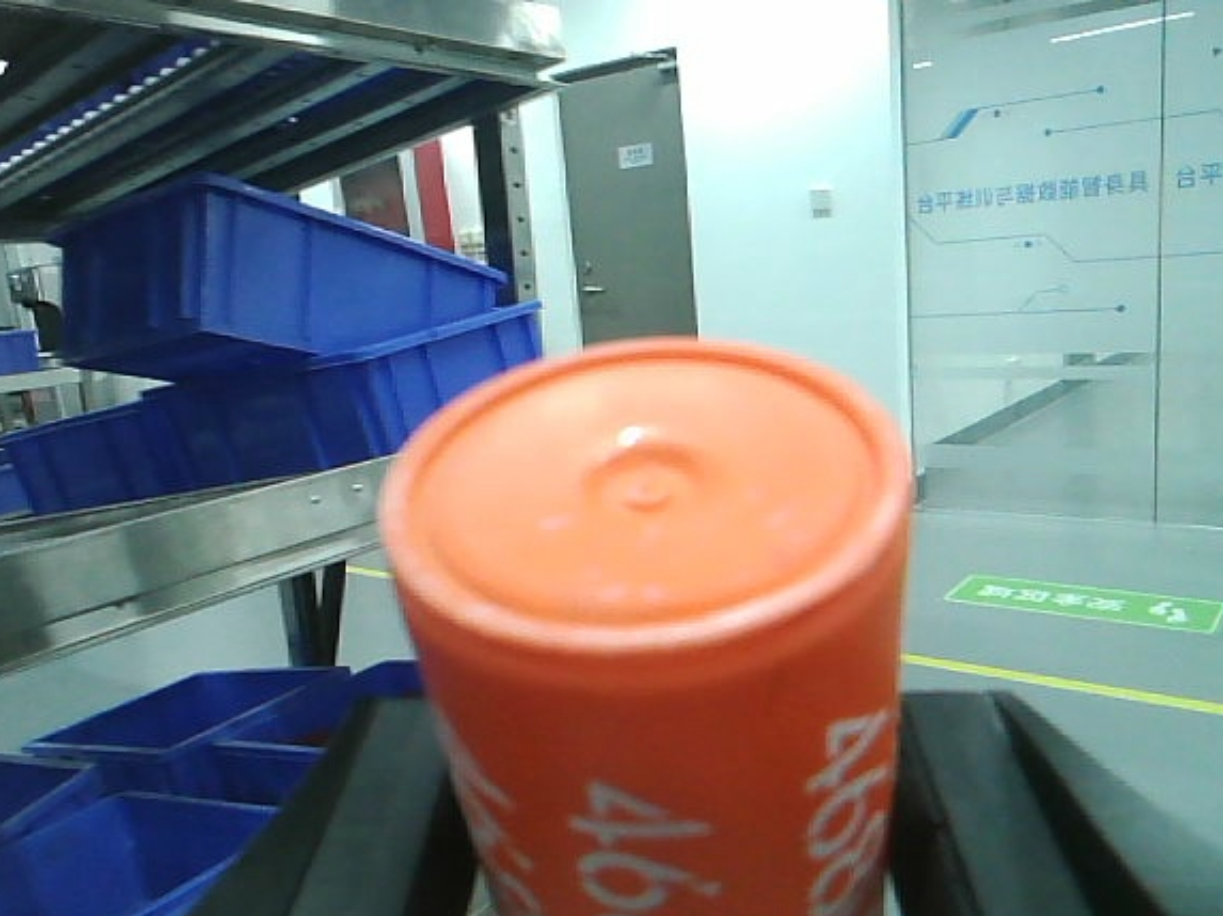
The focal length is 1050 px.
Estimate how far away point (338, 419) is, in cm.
124.4
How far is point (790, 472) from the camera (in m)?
0.086
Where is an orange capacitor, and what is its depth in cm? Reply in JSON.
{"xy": [660, 684], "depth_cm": 7.4}
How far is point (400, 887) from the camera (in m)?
0.085
